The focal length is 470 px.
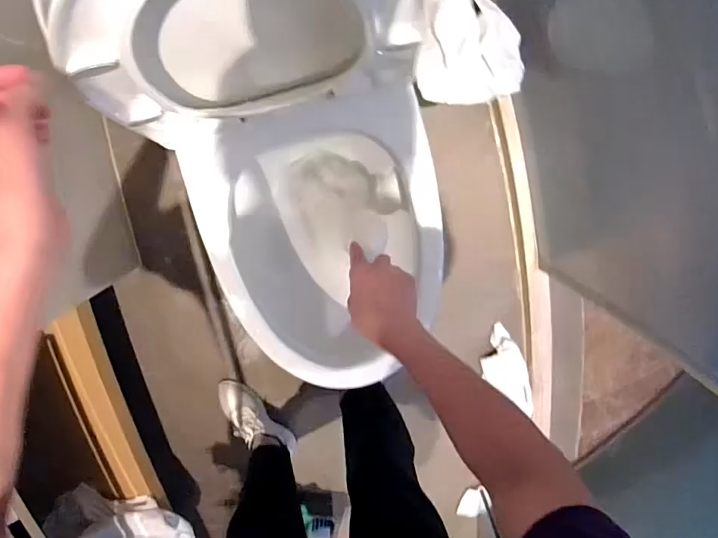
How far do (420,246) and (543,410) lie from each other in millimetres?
809

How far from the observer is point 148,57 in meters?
0.403

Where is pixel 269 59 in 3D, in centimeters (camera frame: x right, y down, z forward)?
(-10.1, -25.1, 51.1)

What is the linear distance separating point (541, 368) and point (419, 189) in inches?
30.30

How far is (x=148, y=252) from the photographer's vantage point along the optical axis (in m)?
1.345

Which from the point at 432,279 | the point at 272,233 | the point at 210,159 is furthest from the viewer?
the point at 272,233

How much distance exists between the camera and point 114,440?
0.879 metres

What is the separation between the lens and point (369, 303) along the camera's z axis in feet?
1.784

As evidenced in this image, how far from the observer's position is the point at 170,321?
1113 millimetres

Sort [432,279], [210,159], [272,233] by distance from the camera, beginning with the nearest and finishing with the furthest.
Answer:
[210,159]
[432,279]
[272,233]

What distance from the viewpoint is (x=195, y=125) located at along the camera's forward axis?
0.585 m

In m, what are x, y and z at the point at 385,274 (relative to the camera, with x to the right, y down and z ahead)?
(0.033, 0.007, 0.587)

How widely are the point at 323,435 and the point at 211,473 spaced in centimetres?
35.4

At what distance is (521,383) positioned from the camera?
1.203m

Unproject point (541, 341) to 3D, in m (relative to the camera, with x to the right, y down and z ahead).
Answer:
(0.492, 0.199, 1.170)

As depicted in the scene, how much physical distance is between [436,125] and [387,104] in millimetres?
524

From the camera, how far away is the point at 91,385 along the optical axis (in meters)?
0.838

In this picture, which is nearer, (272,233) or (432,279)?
(432,279)

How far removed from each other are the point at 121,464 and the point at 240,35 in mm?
939

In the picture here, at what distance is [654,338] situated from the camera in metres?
0.784

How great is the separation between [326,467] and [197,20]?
4.119ft
